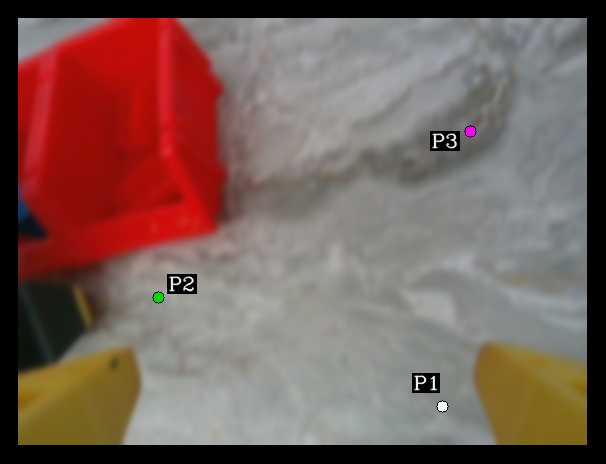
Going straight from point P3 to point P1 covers 17.8 centimetres.
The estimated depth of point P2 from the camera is 28.2 centimetres.
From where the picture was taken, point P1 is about 20.0 centimetres away.
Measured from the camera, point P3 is 23.8 centimetres away.
